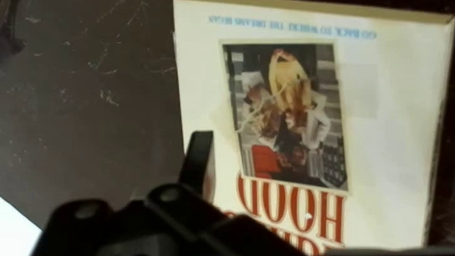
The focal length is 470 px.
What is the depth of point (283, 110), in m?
0.181
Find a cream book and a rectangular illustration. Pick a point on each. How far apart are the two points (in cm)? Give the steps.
Cream book: pixel (313, 78), depth ≈ 17.0 cm
Rectangular illustration: pixel (284, 91), depth ≈ 17.8 cm
Gap across the image ≈ 1.1 cm
Depth gap = 17.8 − 17.0 = 0.8 cm
Total distance = √(gap across the image² + depth gap²) = √(1.1² + 0.8²) = 1.4 cm
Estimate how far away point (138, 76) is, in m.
0.288
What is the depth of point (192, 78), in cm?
20.0
